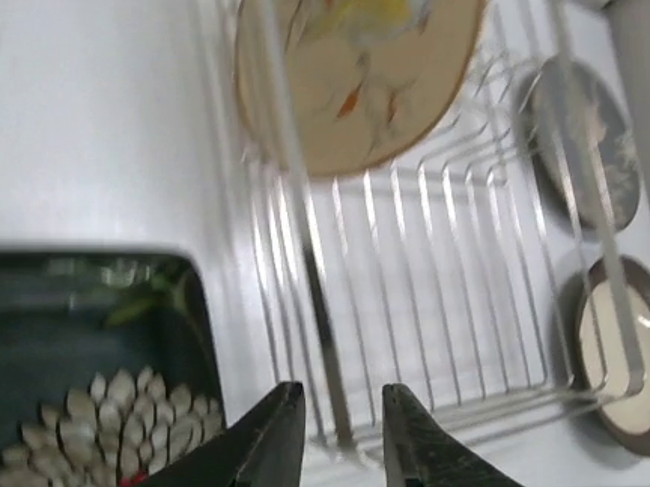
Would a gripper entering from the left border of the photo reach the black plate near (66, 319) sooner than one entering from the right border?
yes

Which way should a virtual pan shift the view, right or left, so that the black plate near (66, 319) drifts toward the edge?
right

